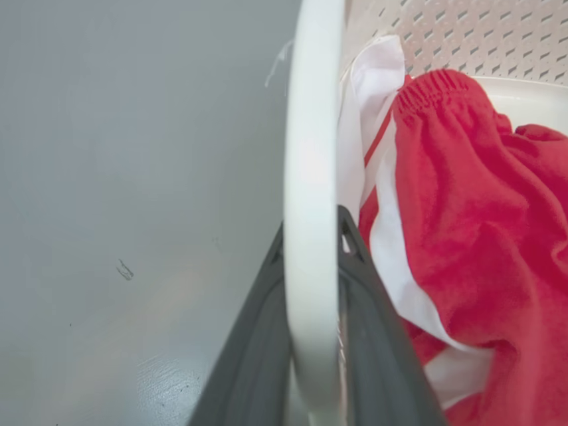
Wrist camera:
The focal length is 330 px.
What distance separates the point at [23, 90] from the camera?
=> ~0.252 m
What distance separates the point at [38, 34] from the camera?
=> ~0.255 m
What depth would a depth sensor at the camera report for the point at [94, 139]?
=> ~0.243 m
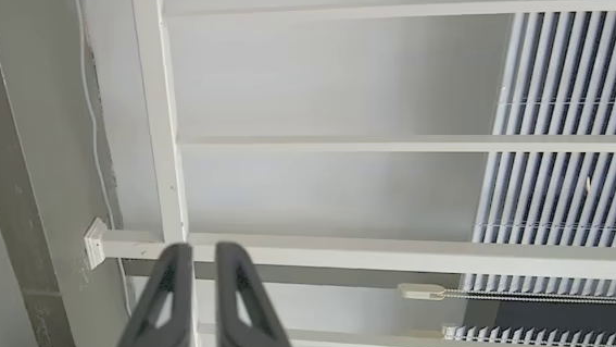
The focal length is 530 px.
What distance separates the point at [544, 280] from the camera?
=> ~1.032 m
What distance separates the point at [442, 193] from the camera?
=> ~1.138 m
What depth would a depth sensor at the camera report for the point at [222, 219]?
=> ~1.141 m
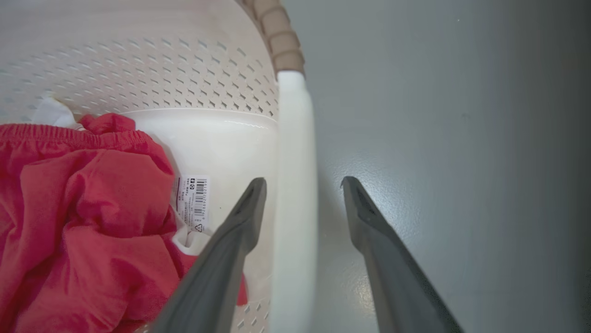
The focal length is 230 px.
What distance separates the point at [428, 25] from the camera?
=> ~0.199 m
What distance separates the point at [506, 52] from the camera?
=> ~0.184 m
What depth would a depth sensor at the camera report for the point at [470, 220]?
=> ~0.176 m
